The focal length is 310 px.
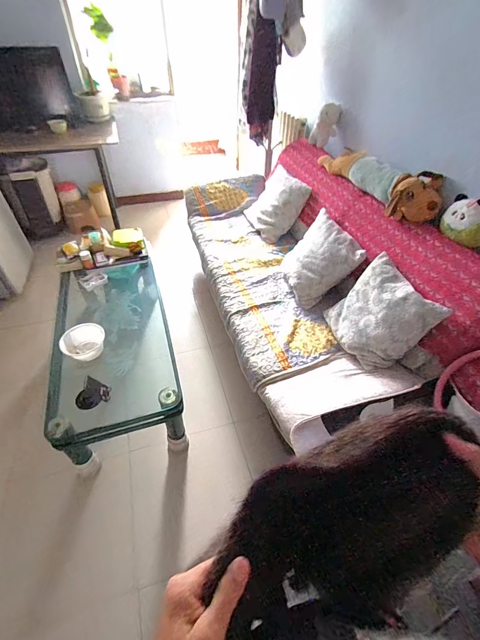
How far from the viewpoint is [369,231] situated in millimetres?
1528

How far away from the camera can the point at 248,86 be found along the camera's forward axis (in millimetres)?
2188

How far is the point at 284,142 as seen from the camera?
236.8cm

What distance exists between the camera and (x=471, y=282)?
1.139 m

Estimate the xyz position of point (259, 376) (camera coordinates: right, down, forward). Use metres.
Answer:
(0.086, 0.244, 1.366)

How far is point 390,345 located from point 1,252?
95.45 inches

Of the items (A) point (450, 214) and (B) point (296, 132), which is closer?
(A) point (450, 214)

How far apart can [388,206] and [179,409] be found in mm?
1277

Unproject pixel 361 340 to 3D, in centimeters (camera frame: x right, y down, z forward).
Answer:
(52.3, 9.0, 134.3)

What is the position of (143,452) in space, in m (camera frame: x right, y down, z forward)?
(-0.438, 0.601, 1.427)

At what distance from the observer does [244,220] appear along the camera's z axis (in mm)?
2237

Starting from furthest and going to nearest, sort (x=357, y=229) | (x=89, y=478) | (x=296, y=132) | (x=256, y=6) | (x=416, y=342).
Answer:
1. (x=296, y=132)
2. (x=256, y=6)
3. (x=357, y=229)
4. (x=89, y=478)
5. (x=416, y=342)

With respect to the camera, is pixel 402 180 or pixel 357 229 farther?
pixel 357 229

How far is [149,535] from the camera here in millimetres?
1324

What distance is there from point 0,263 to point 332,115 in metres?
2.312

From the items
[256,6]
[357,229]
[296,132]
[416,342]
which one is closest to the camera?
[416,342]

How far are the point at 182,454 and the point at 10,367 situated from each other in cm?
153.9

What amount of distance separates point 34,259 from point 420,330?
2688 millimetres

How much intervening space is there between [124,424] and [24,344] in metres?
1.569

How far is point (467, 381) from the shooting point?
1112 millimetres

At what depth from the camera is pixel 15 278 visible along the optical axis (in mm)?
2248

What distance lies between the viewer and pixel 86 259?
1761 millimetres
